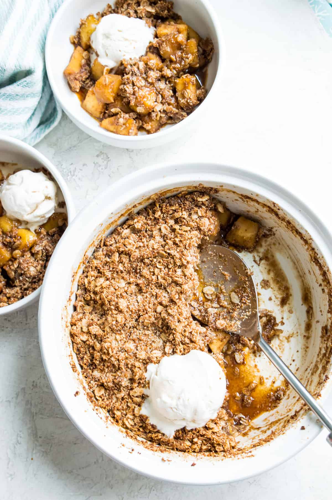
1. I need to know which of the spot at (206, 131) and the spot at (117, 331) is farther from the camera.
When the spot at (206, 131) and the spot at (117, 331) are compared by camera distance, the farther is the spot at (206, 131).
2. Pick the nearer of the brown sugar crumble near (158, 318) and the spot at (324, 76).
Comparing the brown sugar crumble near (158, 318) with the spot at (324, 76), the nearer to the camera is the brown sugar crumble near (158, 318).
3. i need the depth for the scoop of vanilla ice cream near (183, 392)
The range from the camera to the scoop of vanilla ice cream near (183, 392) is 40.0 cm.
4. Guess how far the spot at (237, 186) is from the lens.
The z-distance from the camera to the spot at (237, 186) is 40.7 cm.
